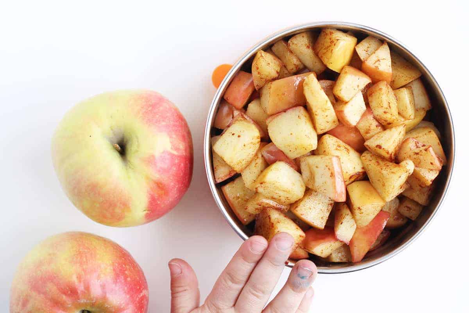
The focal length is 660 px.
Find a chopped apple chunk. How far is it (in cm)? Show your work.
Pixel: (319, 105)
Edge pixels: (308, 76), (328, 130)
Size in the image = √((328 − 308)² + (130 − 76)²) = 58 px
True size ≈ 3.0 cm
Distance = focal length × true size ÷ size in the image = 660 × 3.0 ÷ 58 = 34.1 cm
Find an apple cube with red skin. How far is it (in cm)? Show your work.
Pixel: (283, 94)
Edge pixels: (262, 105), (315, 74)
Size in the image = √((315 − 262)² + (105 − 74)²) = 61 px
True size ≈ 3.3 cm
Distance = focal length × true size ÷ size in the image = 660 × 3.3 ÷ 61 = 35.7 cm
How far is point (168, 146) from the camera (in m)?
0.35
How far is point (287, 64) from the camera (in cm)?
36.4
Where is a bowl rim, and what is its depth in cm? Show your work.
Pixel: (280, 36)
Edge pixels: (231, 68), (435, 214)
Size in the image = √((435 − 231)² + (214 − 68)²) = 251 px
True size ≈ 13.5 cm
Distance = focal length × true size ÷ size in the image = 660 × 13.5 ÷ 251 = 35.5 cm
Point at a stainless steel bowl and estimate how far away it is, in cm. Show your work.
Pixel: (436, 117)
Edge pixels: (224, 80), (443, 198)
Size in the image = √((443 − 224)² + (198 − 80)²) = 249 px
True size ≈ 13.5 cm
Distance = focal length × true size ÷ size in the image = 660 × 13.5 ÷ 249 = 35.8 cm
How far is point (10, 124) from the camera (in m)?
0.40
